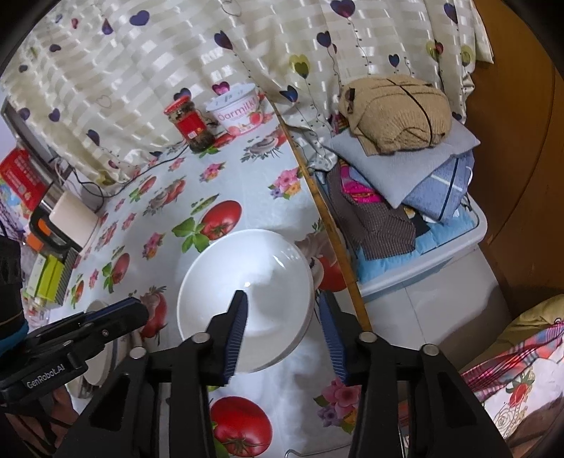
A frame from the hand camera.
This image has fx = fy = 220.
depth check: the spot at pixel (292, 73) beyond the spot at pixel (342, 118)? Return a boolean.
False

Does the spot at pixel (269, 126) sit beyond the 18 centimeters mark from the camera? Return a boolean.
True

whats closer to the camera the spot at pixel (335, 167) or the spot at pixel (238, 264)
The spot at pixel (238, 264)

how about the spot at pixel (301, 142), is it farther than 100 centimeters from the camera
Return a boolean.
False

